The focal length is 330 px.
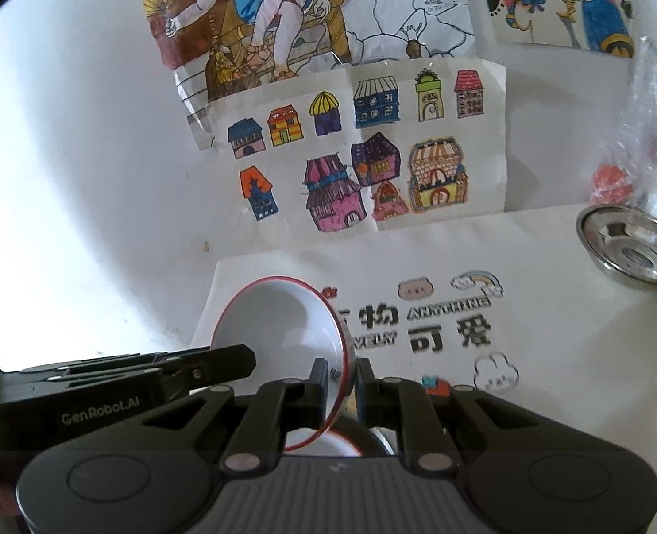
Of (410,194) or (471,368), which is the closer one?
(471,368)

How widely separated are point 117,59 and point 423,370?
1.745 feet

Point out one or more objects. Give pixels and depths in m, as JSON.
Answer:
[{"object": "counter", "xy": [557, 334], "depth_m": 0.250}, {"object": "white wall", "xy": [92, 134], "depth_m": 0.380}]

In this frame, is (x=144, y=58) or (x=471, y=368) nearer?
(x=471, y=368)

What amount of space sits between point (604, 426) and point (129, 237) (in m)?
0.681

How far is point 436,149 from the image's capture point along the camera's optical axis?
1.268ft

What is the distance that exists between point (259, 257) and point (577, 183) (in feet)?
1.641

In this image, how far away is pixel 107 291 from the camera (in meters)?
0.584

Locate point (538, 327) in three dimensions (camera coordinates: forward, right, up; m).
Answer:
(0.263, 0.200, -0.055)

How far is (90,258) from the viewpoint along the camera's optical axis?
0.534 metres

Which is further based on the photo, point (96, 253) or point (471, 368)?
point (96, 253)

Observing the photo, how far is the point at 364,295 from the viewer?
36.6 centimetres

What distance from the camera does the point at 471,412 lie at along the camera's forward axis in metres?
0.074

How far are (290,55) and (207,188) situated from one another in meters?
0.217

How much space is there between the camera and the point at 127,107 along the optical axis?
35.9 cm

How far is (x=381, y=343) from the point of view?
307mm

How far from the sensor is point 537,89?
1.029 ft

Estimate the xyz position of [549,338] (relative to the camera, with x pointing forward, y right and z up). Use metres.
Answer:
(0.250, 0.205, -0.063)
